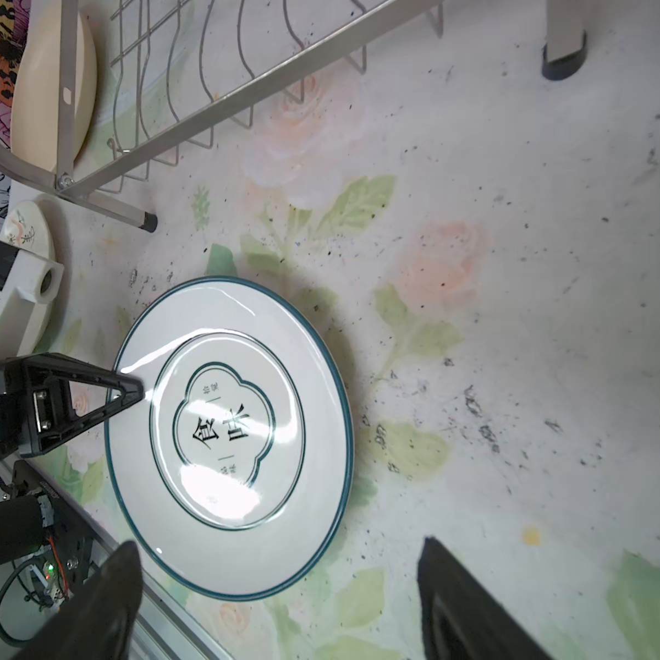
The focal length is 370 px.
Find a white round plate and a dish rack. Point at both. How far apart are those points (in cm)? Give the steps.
White round plate: pixel (229, 455), depth ~ 26.7 cm
Dish rack: pixel (152, 44), depth ~ 35.7 cm
Difference in the image plane ~ 35.8 cm
Depth difference = 35.7 - 26.7 = 9.0 cm
Distance = sqrt(difference in the image plane**2 + depth difference**2) = sqrt(35.8**2 + 9.0**2) = 36.9 cm
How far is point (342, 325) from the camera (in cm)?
22.8
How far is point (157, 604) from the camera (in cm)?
32.1
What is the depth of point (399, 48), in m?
0.21
